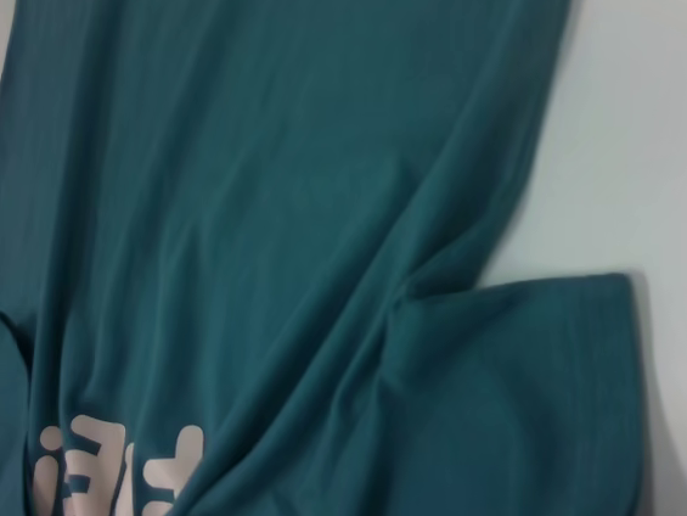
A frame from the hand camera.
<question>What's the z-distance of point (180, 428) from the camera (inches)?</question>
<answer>13.4</answer>
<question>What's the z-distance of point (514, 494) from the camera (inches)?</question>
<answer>9.0</answer>
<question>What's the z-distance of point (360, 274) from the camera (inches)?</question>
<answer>11.4</answer>
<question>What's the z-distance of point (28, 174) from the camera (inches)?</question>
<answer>21.1</answer>
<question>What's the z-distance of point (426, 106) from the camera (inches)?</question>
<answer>11.6</answer>
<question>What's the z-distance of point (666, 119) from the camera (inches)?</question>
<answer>9.1</answer>
